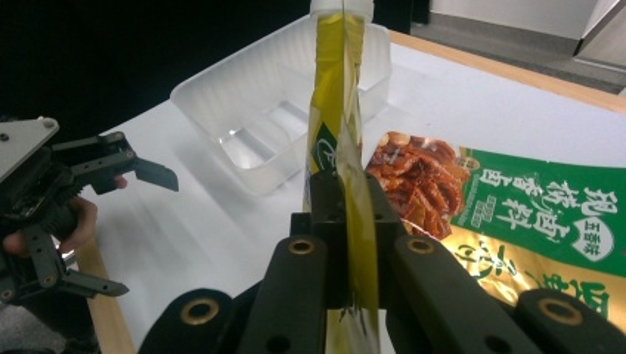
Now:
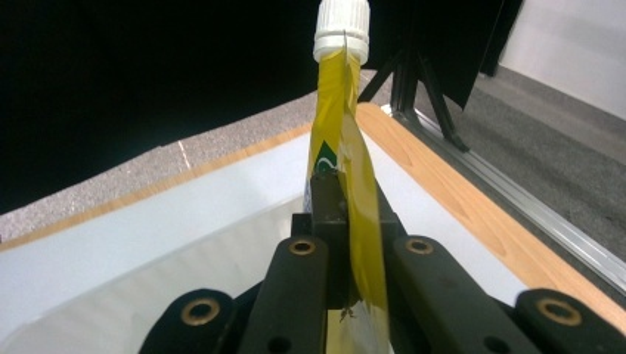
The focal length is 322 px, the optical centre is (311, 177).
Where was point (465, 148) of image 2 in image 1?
hidden
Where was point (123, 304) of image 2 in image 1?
[220, 84]
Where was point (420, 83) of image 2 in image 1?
hidden
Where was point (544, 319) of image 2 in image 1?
on the gripper
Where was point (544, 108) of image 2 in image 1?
[474, 38]
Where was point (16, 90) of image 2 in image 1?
[27, 91]
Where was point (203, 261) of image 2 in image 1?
[257, 60]
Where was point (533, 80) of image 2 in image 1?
[461, 17]
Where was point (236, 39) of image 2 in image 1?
[205, 20]
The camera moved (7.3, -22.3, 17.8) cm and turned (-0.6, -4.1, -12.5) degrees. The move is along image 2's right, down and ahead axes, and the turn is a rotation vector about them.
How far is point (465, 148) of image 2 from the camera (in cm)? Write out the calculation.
In image 1: hidden, so can't triangulate
Estimated depth ≈ 128.0 cm
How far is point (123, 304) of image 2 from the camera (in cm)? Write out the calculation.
In image 1: (220, 84)
Lens distortion: small
Corrected for the turn = (220, 84) rotated by (0.6, 4.1, 12.5) degrees = (266, 67)
Parallax in y = 67 - 304 = -237 px
Pixels from centre = 67 - 177 = -110 px
Depth = (focal length * move down - pixels from centre * move ahead) / parallax = (322 * (-22.3) - (-110) * 17.8) / (-237) = (-7180.6 - (-1958)) / (-237) = -5222.6 / (-237) = 22.0 cm
